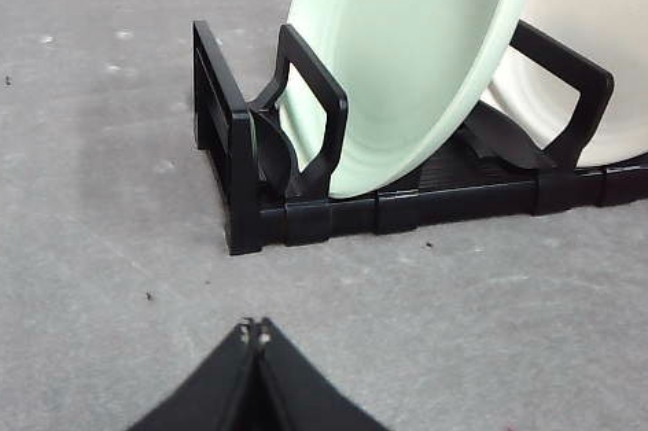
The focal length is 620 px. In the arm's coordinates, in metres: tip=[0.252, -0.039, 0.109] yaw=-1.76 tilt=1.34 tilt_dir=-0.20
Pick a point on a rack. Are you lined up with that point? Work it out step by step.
Rack: pixel (489, 172)
Going straight down, the gripper lands: below the image
Gap right in the image ~ 0.134 m
Gap up in the image ~ 0.210 m
Image right, in the arm's axes = (cos(yaw), sin(yaw)) = (cos(-1.76), sin(-1.76)) = (-0.188, -0.982)
Image up, in the arm's axes = (-sin(yaw), cos(yaw)) = (0.982, -0.188)
Move = gap right * image right + gap up * image up = 0.134 * (-0.188, -0.982) + 0.210 * (0.982, -0.188) = (0.181, -0.171) m
Target = tip + move = (0.252, -0.039) + (0.181, -0.171) = (0.433, -0.210) m
Distance to move = sqrt(0.181**2 + (-0.171)**2) = 0.249 m
Lined up (within 0.02 m)? 0.249 >= 0.02, so no
